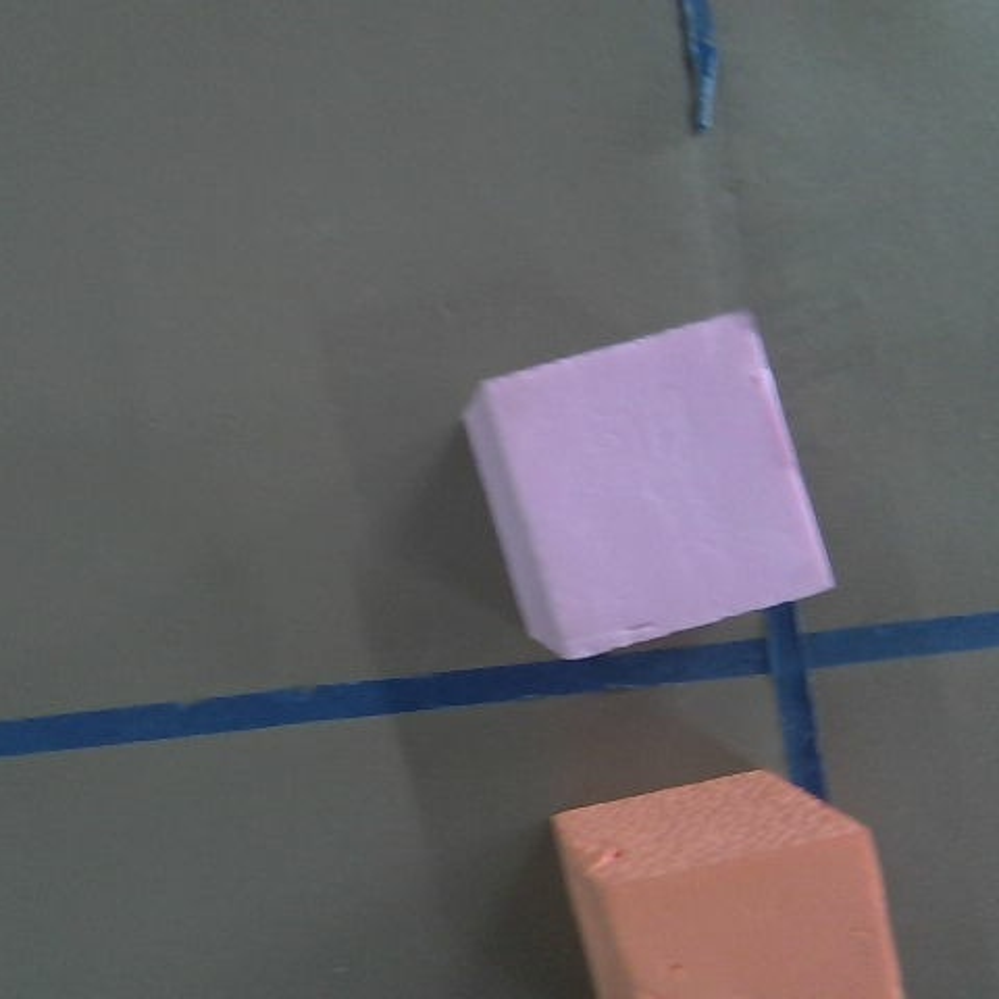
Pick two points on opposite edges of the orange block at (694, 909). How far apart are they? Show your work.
Physical size ≈ 6.8 cm
Endpoints: (579, 932), (880, 874)
Size in the image = √((880 − 579)² + (932 − 874)²) = 307 px
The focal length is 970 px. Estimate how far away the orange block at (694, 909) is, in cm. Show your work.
Depth = focal length × physical size ÷ size in the image = 970 × 6.8 ÷ 307 = 21.5 cm
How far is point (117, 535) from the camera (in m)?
0.263
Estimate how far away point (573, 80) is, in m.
0.268
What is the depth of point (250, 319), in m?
0.265
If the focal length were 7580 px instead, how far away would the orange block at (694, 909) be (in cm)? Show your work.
Depth = focal length × physical size ÷ size in the image = 7580 × 6.8 ÷ 307 = 167.9 cm
